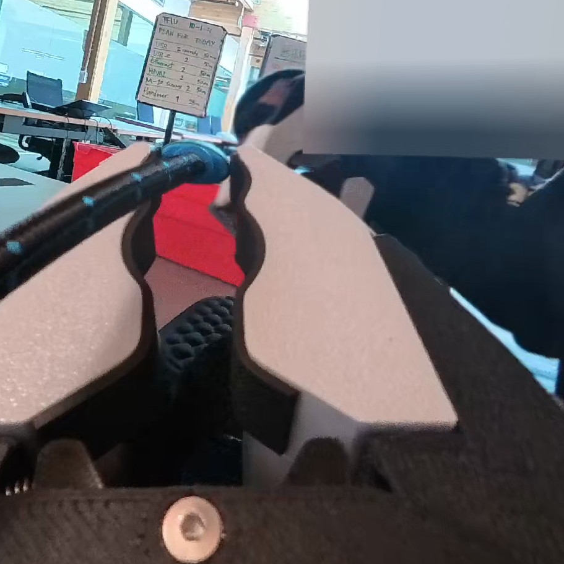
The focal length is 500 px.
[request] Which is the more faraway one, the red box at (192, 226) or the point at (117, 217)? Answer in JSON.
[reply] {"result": "red box at (192, 226)"}
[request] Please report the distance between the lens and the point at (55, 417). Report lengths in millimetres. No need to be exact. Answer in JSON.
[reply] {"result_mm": 64}
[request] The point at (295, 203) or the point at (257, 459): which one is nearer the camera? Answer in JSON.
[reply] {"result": "point at (295, 203)"}
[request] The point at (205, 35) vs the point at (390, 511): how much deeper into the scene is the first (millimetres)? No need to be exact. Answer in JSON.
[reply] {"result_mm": 1516}
